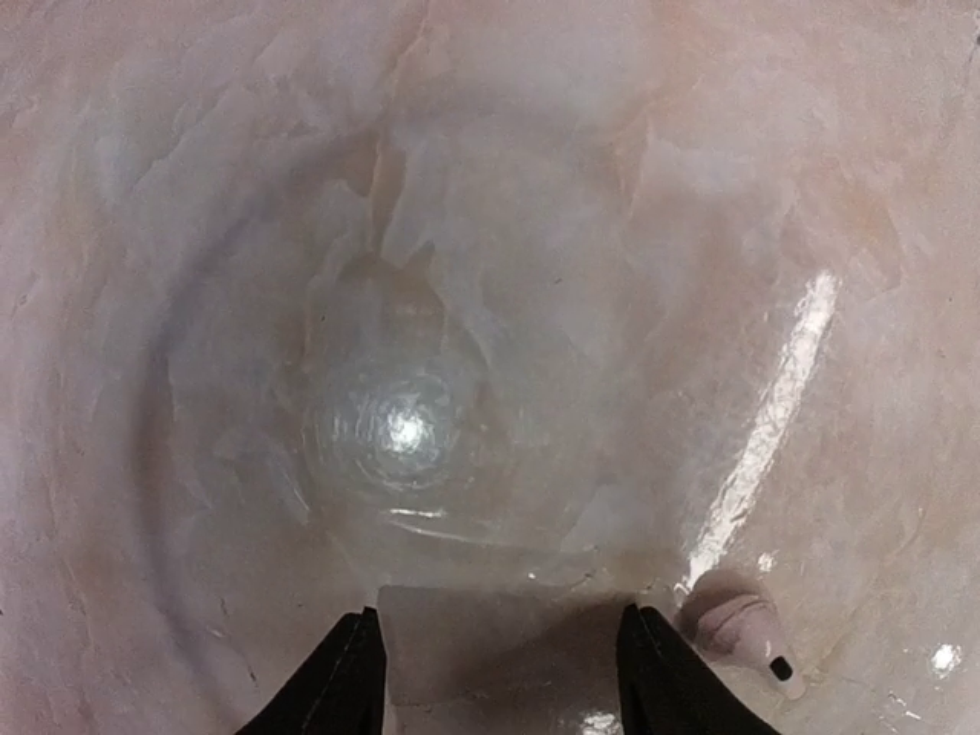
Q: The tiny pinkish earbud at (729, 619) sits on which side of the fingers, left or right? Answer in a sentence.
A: To reach the tiny pinkish earbud at (729, 619), the hand has to go right.
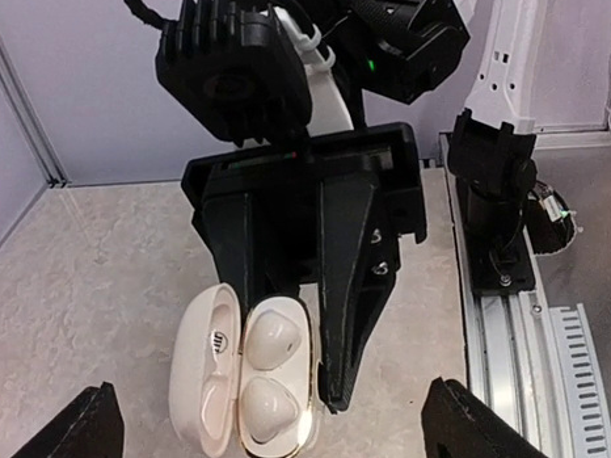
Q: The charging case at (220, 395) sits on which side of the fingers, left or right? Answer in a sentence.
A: To reach the charging case at (220, 395), the hand has to go left.
